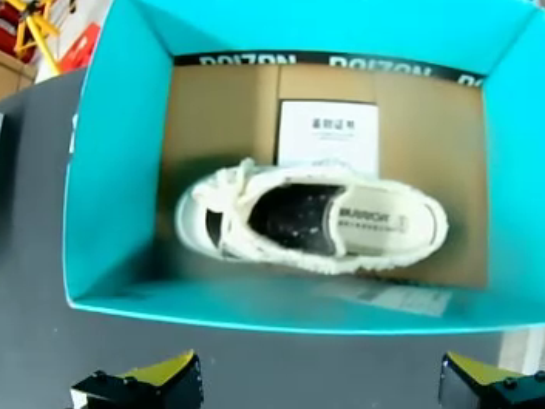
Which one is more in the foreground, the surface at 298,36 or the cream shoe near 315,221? cream shoe near 315,221
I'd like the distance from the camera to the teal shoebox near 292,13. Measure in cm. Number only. 28.2
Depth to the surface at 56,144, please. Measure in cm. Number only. 41.7
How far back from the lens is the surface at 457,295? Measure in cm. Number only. 25.9
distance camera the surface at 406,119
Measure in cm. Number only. 34.0
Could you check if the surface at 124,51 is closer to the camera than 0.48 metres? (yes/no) yes
